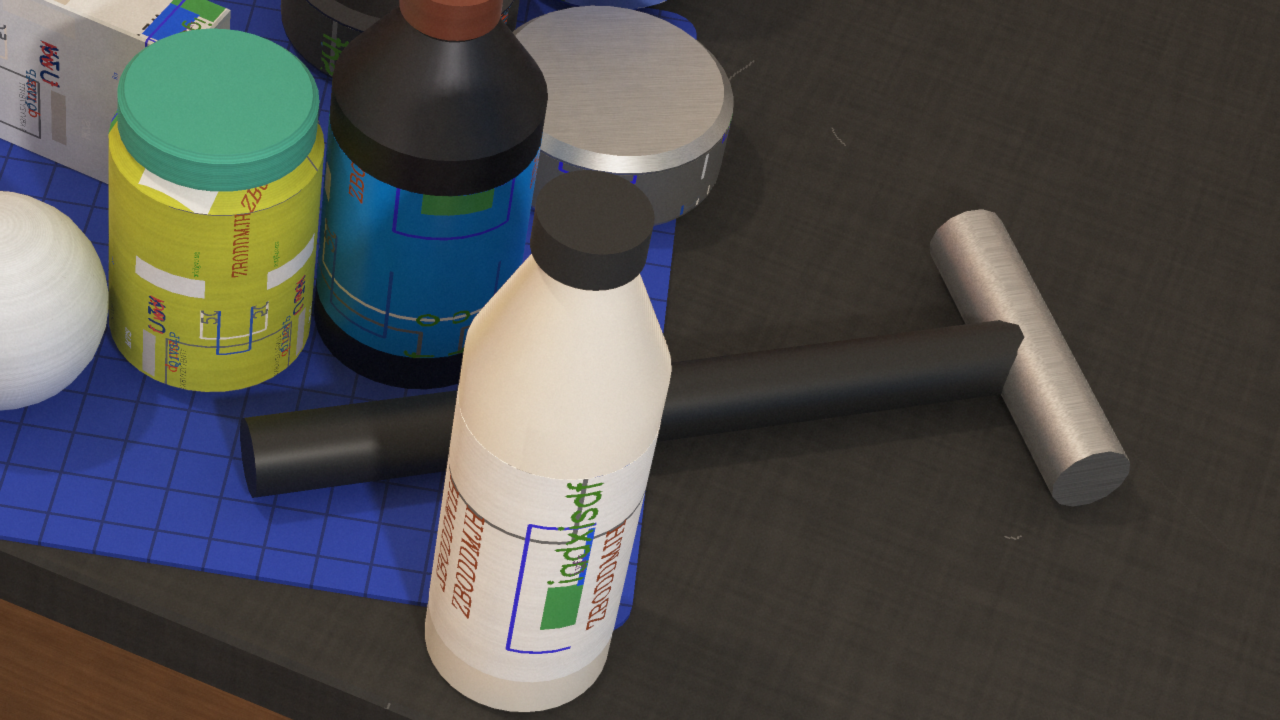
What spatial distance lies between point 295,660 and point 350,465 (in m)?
0.06

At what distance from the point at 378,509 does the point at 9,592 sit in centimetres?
11.4

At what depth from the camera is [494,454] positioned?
27.86 inches

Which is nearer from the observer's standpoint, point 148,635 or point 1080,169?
point 148,635

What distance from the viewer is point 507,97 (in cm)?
79.3

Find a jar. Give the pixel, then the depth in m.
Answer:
[213,209], 0.783 m

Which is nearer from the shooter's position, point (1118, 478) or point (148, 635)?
point (148, 635)

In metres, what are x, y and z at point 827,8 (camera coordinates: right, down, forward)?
(0.071, -0.134, 1.025)

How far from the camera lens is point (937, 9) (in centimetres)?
103.4

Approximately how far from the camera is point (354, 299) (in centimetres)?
84.0

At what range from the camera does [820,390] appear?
0.86 m

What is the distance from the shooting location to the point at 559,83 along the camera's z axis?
0.92 metres

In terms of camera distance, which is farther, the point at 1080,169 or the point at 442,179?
the point at 1080,169

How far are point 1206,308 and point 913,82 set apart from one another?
5.60 inches

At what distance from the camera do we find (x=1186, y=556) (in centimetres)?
86.3

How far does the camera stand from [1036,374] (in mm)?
872

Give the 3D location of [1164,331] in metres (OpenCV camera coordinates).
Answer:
(0.182, -0.010, 0.932)

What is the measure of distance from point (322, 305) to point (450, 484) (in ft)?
0.47
